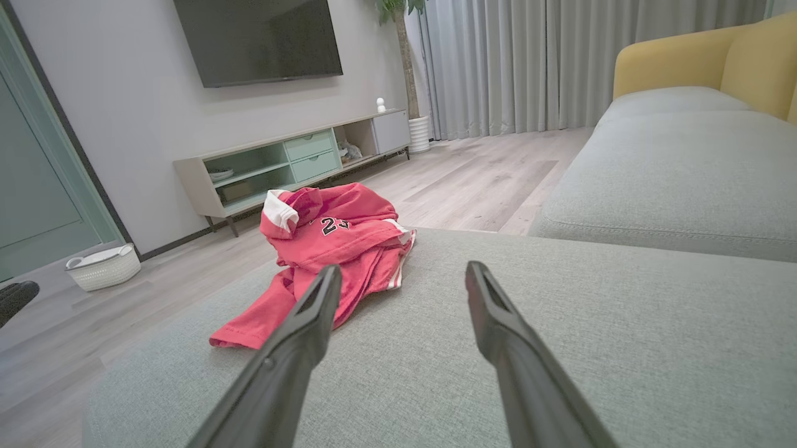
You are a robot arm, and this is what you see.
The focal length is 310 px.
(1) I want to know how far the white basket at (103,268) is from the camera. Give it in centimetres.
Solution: 152.5 cm
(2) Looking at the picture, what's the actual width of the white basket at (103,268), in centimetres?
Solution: 20.1 cm
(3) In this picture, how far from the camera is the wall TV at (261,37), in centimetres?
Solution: 211.5 cm
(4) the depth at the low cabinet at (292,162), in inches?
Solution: 84.9 in
